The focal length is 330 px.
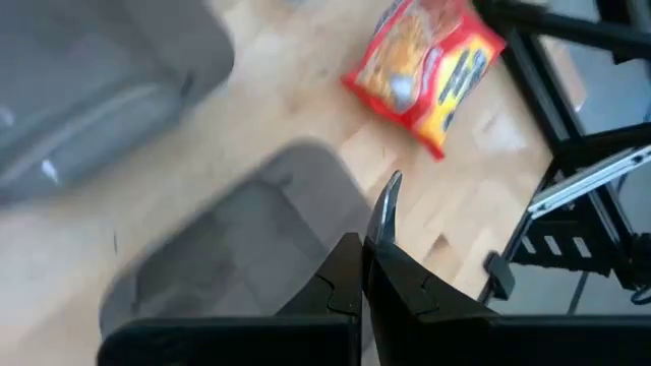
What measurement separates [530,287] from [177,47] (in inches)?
82.54

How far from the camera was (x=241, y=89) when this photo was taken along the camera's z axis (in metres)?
0.25

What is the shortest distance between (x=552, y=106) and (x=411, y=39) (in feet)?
0.96

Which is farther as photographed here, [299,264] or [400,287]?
[299,264]

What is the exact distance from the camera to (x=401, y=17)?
295 millimetres

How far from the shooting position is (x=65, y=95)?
0.19m

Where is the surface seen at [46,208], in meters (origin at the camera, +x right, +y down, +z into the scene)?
(-0.158, 0.013, 0.183)

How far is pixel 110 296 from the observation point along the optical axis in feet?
0.64

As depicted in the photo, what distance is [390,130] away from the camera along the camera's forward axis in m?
0.32

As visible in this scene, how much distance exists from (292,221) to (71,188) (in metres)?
0.14

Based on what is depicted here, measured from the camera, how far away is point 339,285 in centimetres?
6.9

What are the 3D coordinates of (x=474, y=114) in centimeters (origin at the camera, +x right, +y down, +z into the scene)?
(17.4, -8.6, 39.1)

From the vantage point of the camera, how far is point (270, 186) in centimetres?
25.2

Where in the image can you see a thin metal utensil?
(385, 207)

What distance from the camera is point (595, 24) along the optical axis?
0.36 meters

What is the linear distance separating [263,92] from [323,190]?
92 millimetres

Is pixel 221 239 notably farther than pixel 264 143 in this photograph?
No

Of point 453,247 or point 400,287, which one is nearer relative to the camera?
point 400,287
